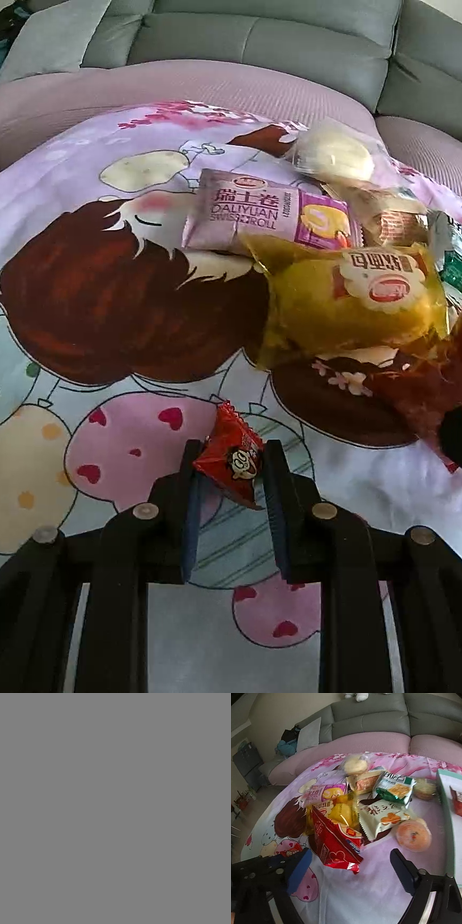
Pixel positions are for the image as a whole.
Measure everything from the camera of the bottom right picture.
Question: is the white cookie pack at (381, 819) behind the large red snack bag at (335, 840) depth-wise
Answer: Yes.

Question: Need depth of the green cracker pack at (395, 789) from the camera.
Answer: Roughly 0.159 m.

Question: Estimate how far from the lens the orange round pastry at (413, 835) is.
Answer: Roughly 0.113 m.

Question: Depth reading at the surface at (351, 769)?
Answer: Roughly 0.245 m.

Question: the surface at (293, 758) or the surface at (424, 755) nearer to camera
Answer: The surface at (424, 755).

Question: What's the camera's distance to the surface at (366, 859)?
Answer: Roughly 0.133 m.

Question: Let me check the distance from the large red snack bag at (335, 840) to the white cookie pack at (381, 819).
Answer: Roughly 0.079 m.

